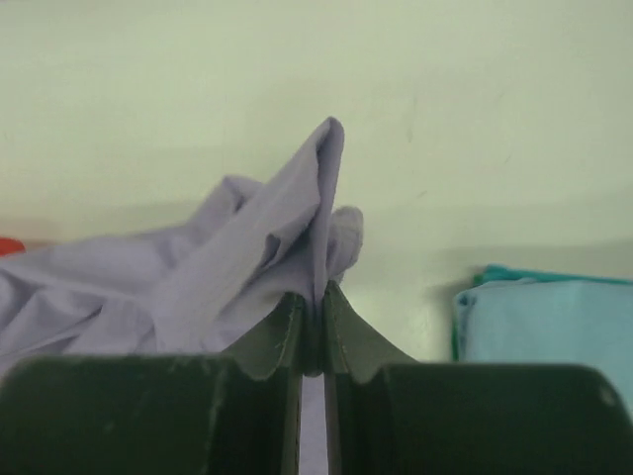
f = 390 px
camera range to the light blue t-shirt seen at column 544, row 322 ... 301 mm.
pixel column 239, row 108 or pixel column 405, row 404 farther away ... Pixel column 239, row 108.
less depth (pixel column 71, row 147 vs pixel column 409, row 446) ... Pixel column 409, row 446.
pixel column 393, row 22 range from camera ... 469 mm.
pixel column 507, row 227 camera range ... 392 mm.
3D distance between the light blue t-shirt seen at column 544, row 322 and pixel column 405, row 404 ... 325 mm.
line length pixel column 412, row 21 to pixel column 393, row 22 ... 24 mm.
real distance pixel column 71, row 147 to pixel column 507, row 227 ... 550 mm.
